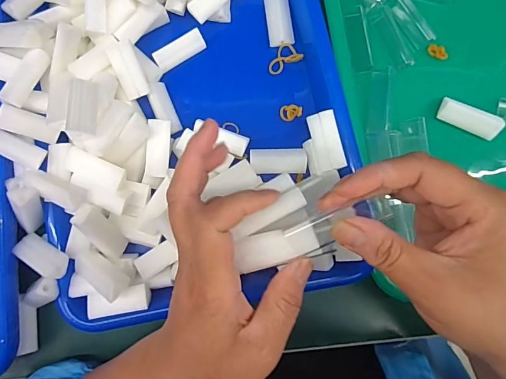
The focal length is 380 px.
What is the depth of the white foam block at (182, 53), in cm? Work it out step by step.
Edges: (156, 64), (202, 37)
Actual span ≈ 4.7 cm
Span in the image = √((202 − 156)² + (64 − 37)²) = 53 px
Depth = focal length × actual span ÷ span in the image = 380 × 4.7 ÷ 53 = 33.7 cm
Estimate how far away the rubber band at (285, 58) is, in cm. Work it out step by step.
Edges: (269, 73), (302, 53)
Actual span ≈ 3.3 cm
Span in the image = √((302 − 269)² + (73 − 53)²) = 39 px
Depth = focal length × actual span ÷ span in the image = 380 × 3.3 ÷ 39 = 32.2 cm
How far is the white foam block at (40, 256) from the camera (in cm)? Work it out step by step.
Edges: (20, 240), (65, 274)
Actual span ≈ 4.3 cm
Span in the image = √((65 − 20)² + (274 − 240)²) = 56 px
Depth = focal length × actual span ÷ span in the image = 380 × 4.3 ÷ 56 = 29.2 cm
